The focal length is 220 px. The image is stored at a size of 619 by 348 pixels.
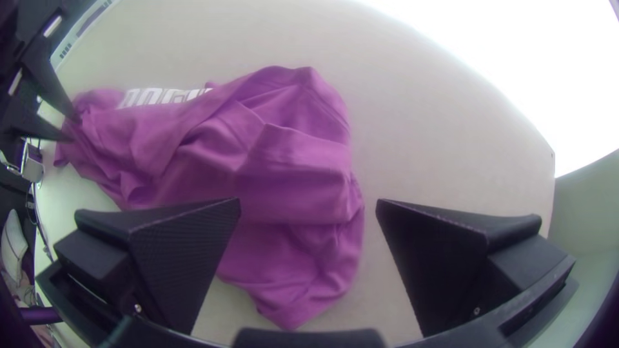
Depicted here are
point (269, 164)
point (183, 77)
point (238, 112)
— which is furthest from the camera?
point (183, 77)

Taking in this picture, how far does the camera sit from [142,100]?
0.219 m

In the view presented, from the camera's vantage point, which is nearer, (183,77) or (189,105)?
(189,105)

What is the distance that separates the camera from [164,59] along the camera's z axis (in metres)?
0.273

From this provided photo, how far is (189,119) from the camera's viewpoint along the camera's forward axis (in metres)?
0.173

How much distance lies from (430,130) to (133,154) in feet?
1.101

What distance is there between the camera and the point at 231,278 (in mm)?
160

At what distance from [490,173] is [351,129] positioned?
8.19 inches

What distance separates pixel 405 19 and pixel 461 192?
29.4cm

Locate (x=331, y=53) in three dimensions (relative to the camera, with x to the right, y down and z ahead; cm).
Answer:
(2.8, -12.6, 27.6)

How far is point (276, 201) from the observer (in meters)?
0.149

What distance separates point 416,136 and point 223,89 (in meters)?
0.215

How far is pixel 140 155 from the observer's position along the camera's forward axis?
0.568 feet

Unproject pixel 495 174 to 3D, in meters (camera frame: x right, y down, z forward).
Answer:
(0.258, 0.037, 0.226)

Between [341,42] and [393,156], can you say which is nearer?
[393,156]

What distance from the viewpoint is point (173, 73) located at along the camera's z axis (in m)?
0.263

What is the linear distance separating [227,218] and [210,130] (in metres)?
0.094

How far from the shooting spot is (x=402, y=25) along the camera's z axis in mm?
306

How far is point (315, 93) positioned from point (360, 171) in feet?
0.320

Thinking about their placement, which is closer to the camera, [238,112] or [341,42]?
[238,112]

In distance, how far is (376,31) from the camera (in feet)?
0.971

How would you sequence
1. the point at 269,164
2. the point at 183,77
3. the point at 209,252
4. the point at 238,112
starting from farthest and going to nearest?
1. the point at 183,77
2. the point at 238,112
3. the point at 269,164
4. the point at 209,252

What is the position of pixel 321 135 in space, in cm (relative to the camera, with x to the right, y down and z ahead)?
(0.9, -0.9, 16.8)
